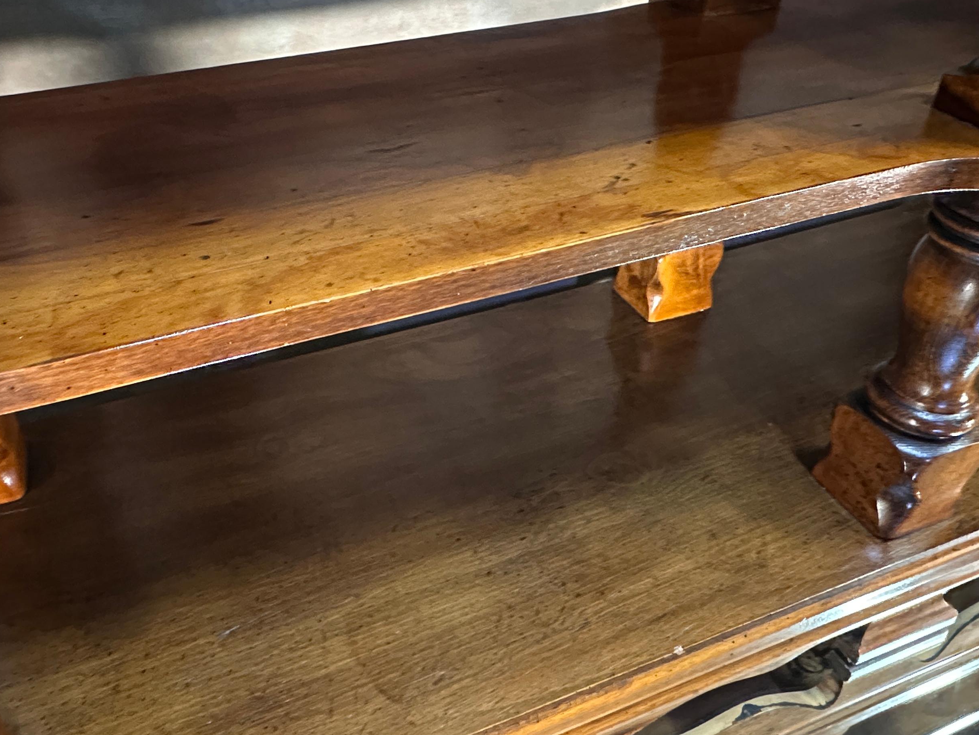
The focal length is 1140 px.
How wide do my fingers need to spread to hold the carved foot at 895,470? A rough figure will do. Use a full sentence. -> From the image, the width of the carved foot at 895,470 is estimated at 5 centimeters.
How far does the carved foot at 895,470 lie from the point of view of this shot? A rough figure will do. Use a full sentence. -> From the viewpoint of this photo, the carved foot at 895,470 is 55 centimeters away.
